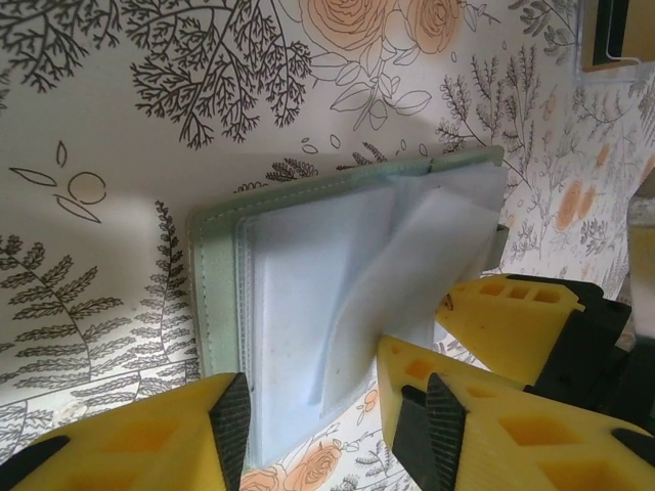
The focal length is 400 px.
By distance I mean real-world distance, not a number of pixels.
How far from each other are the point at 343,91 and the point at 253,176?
0.04 m

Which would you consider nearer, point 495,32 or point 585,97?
point 495,32

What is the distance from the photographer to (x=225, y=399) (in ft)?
0.25

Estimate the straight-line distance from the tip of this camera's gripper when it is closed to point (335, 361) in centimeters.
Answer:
5.3

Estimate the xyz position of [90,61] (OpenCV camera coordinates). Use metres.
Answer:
(-0.049, -0.037, 0.080)

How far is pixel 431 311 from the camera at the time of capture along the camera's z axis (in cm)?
18.7

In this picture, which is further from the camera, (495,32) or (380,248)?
(495,32)

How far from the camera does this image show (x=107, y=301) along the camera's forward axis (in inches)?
3.86

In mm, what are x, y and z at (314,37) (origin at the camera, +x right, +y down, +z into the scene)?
(-5, -59, 111)

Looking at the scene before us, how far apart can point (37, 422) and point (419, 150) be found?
0.485ft

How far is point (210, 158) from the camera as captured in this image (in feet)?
0.34

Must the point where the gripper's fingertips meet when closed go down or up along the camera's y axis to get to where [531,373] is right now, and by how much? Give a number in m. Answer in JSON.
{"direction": "down", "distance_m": 0.021}

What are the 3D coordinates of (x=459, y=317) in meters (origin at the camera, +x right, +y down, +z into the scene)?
(0.060, 0.034, 0.187)

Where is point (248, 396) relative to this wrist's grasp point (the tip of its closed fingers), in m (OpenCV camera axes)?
(-0.021, 0.001, -0.001)

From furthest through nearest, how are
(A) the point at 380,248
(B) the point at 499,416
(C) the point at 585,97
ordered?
(C) the point at 585,97, (A) the point at 380,248, (B) the point at 499,416

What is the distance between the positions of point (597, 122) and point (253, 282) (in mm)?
287

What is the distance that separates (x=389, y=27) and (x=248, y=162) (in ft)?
0.21

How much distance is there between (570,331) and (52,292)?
0.17 metres

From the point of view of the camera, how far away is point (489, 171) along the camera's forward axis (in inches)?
7.00

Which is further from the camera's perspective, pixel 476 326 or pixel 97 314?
pixel 476 326

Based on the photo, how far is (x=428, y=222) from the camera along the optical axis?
0.510 feet

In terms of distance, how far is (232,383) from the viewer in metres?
0.08

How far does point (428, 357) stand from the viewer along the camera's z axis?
14.6 centimetres

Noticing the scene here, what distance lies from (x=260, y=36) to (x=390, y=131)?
6.0 cm

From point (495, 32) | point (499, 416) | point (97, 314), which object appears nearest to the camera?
point (499, 416)

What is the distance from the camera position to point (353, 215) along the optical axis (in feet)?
0.42

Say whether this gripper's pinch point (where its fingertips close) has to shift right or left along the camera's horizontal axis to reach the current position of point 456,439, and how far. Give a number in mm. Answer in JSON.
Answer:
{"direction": "right", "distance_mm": 22}
